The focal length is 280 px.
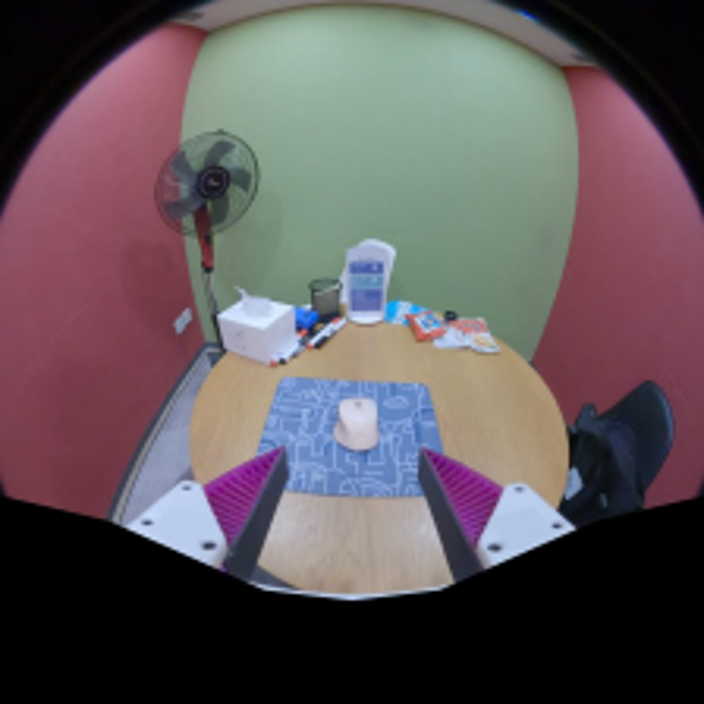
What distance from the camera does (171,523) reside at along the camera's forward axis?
0.214 ft

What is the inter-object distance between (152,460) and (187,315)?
0.915 metres

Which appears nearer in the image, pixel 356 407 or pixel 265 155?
pixel 356 407

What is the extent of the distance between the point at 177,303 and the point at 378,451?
152.2cm

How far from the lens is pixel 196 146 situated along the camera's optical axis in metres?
0.665

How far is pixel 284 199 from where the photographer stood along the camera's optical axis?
124.5 cm

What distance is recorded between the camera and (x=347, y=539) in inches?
11.77

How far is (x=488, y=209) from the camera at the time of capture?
1212 mm

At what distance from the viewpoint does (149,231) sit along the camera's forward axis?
99.5 centimetres

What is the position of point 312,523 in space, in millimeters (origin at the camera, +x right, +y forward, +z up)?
(-54, 316, -232)

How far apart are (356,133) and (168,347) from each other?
154.0cm

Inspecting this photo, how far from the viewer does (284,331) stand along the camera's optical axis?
0.606 m

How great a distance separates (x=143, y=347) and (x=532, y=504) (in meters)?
1.541

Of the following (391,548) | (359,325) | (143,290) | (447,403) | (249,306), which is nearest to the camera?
(391,548)

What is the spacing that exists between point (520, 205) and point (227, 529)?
1717mm

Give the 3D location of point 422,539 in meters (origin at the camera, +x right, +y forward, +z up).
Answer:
(0.094, 0.296, -0.252)

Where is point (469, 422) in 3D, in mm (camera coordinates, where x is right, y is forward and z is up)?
(220, 472, -134)

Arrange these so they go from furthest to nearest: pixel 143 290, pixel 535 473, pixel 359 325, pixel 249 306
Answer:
pixel 143 290
pixel 359 325
pixel 249 306
pixel 535 473

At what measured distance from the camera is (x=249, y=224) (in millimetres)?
1317

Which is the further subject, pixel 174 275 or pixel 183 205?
pixel 174 275

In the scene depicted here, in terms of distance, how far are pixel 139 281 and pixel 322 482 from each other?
1.311 m

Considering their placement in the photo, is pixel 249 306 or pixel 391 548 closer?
pixel 391 548

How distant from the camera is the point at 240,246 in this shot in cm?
139.0
